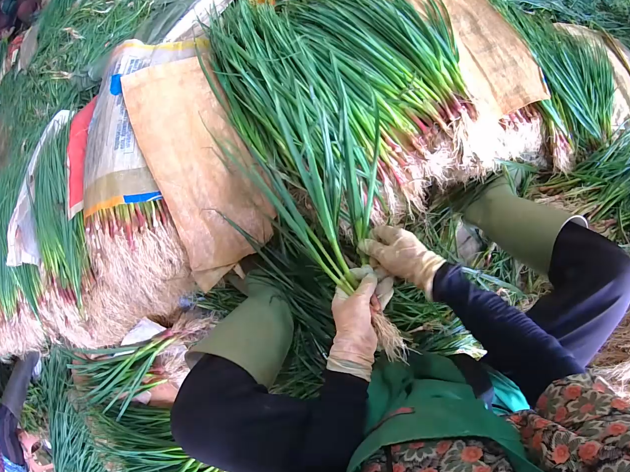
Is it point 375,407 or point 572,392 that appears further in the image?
point 375,407

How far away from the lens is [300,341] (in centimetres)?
62.8

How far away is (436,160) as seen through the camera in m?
0.567

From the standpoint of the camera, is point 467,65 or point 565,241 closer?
point 565,241

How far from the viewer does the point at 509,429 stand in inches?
7.96

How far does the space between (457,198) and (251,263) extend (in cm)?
50.4

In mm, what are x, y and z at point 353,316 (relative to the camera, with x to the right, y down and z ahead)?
(49, 107, 399)

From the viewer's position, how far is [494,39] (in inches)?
22.07

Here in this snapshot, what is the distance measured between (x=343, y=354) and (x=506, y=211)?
46.3cm

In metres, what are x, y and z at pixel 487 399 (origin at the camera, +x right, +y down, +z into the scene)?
(0.231, 0.232, 0.333)

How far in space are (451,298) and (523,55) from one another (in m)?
0.664

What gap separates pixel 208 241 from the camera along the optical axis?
586 mm

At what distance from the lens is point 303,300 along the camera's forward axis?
64.7cm

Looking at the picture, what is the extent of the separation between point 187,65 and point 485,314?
30.17 inches

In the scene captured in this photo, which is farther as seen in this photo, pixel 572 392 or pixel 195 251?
pixel 195 251

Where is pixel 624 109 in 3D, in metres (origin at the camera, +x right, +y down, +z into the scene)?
(1.035, -0.493, 0.582)

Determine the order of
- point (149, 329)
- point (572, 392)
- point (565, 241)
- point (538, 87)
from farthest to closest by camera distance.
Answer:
point (149, 329)
point (538, 87)
point (565, 241)
point (572, 392)

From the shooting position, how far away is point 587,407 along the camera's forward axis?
157mm

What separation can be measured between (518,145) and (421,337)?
1.706 ft

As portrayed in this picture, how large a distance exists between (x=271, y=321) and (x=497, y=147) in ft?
2.051

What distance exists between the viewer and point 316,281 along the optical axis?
67.3 centimetres

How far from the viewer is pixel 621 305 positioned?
272mm

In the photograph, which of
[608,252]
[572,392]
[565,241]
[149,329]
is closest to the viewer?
[572,392]
